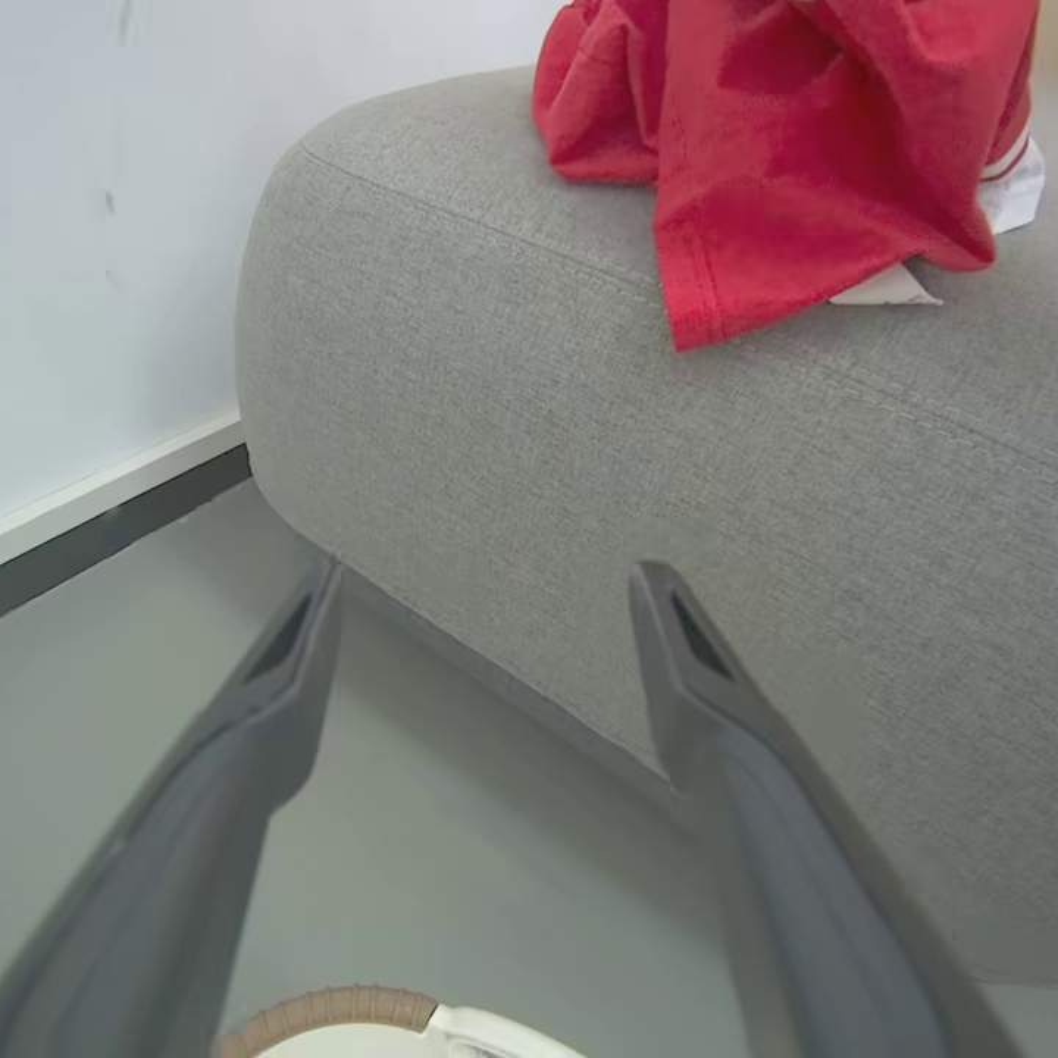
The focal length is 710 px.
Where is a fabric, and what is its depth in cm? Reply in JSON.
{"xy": [817, 115], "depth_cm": 22.6}
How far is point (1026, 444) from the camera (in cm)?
23.6
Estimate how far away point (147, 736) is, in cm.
45.6
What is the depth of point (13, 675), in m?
0.469
